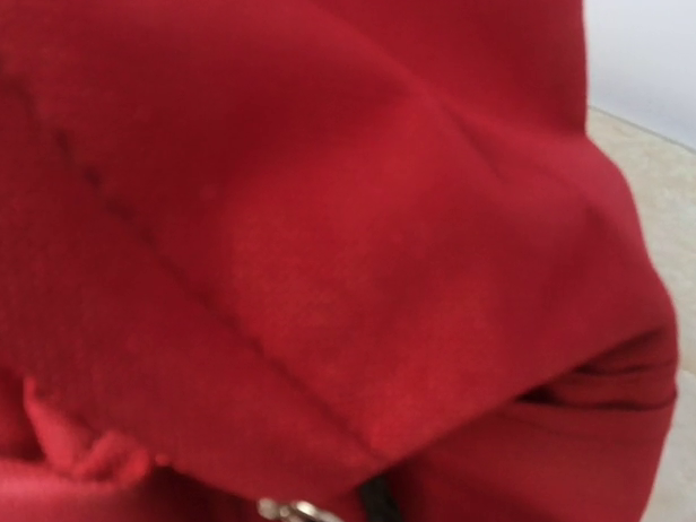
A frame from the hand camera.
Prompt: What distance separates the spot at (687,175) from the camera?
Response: 43.8 cm

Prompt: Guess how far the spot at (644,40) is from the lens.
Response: 48.3 cm

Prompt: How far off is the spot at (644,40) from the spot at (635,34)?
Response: 1.0 cm

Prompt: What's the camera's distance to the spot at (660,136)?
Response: 50.0 cm

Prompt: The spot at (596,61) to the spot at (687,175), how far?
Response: 16.9 cm

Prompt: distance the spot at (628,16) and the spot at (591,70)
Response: 7.6 cm

